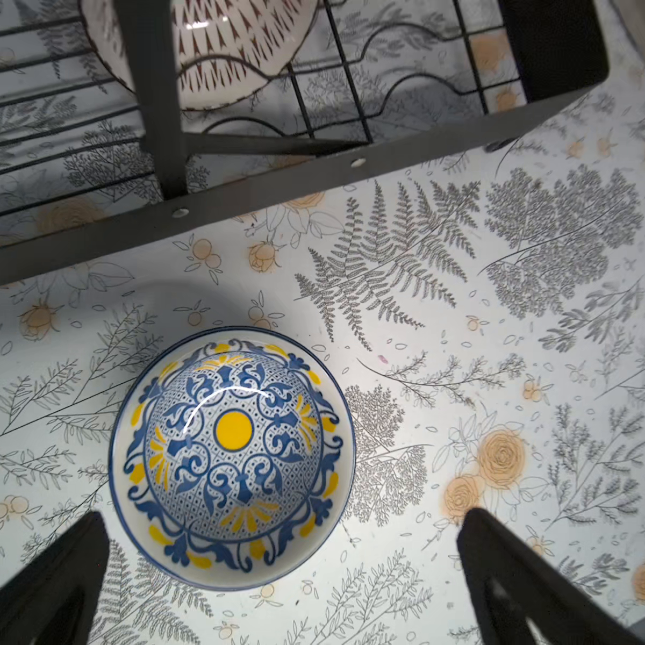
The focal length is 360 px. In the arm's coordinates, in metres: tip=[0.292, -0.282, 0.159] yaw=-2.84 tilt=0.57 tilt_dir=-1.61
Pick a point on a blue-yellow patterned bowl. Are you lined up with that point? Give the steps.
Blue-yellow patterned bowl: pixel (233, 431)
Where the gripper would land: (236, 423)
Error right in the picture ≈ -0.001 m
Error up in the picture ≈ -0.004 m
Picture right, in the arm's axes = (cos(yaw), sin(yaw)) = (cos(-2.84), sin(-2.84)) = (-0.955, -0.297)
Picture up, in the arm's axes = (-sin(yaw), cos(yaw)) = (0.297, -0.955)
Move = error right × picture right + error up × picture up = -0.001 × (-0.955, -0.297) + (-0.004) × (0.297, -0.955) = (0.000, 0.004) m
New position = tip + move = (0.292, -0.282) + (0.000, 0.004) = (0.292, -0.278) m
Distance to move = √(0.000² + 0.004²) = 0.004 m
Lined up (within 0.02 m)? 0.004 < 0.02, so yes
